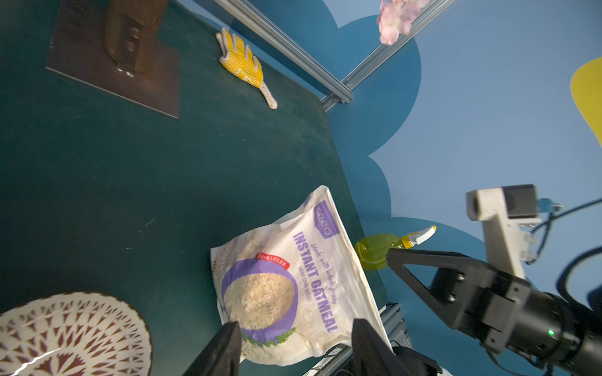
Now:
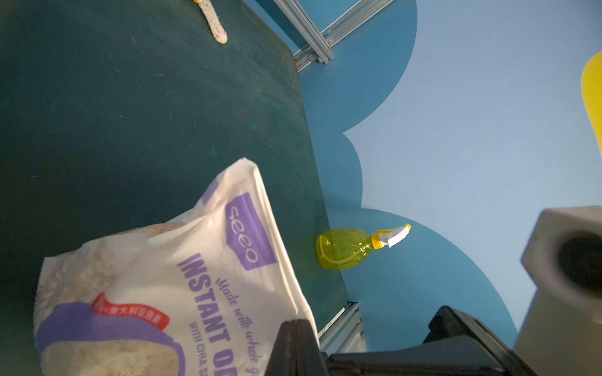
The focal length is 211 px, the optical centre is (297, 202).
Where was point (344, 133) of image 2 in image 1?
[369, 156]
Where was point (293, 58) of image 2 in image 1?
[321, 103]
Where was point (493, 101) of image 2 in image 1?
[495, 115]
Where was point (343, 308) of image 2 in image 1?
[385, 306]
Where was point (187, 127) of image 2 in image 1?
[261, 169]
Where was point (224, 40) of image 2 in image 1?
[275, 107]
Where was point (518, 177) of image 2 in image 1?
[529, 175]
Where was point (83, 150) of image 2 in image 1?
[217, 190]
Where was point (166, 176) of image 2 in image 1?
[254, 202]
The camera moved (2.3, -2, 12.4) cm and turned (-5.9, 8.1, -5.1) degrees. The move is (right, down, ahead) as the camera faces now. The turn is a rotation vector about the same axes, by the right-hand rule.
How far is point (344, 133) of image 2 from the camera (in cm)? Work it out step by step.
Match in image 1: (369, 156)
Lens distortion: small
With the camera's turn undone = (369, 156) rotated by (5.9, -8.1, 5.1) degrees = (343, 140)
Shift in y = 140 − 133 = 7 px, too small to triangulate
Estimated depth ≈ 57.0 cm
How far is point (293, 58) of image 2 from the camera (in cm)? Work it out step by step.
Match in image 1: (321, 103)
Lens distortion: small, but non-square pixels can throw off triangulation
Estimated depth ≈ 59.2 cm
